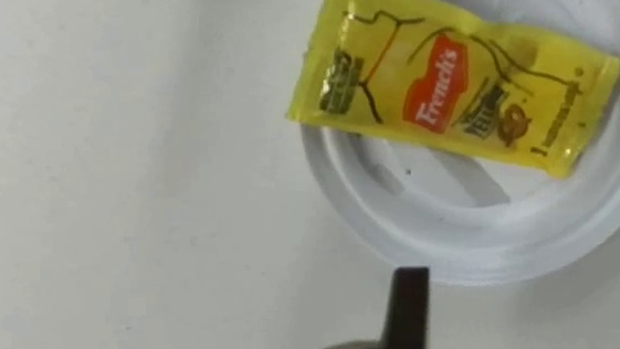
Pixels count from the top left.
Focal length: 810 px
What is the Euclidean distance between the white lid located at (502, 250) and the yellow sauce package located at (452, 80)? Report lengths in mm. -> 50 millimetres
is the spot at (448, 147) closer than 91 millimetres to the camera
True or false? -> false
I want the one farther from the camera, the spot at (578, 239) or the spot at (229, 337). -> the spot at (229, 337)
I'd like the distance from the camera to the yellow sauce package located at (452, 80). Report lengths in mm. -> 195 millimetres
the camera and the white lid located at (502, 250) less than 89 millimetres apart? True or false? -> false
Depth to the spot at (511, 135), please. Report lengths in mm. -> 202 millimetres
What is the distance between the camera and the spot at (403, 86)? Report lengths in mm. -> 193 millimetres
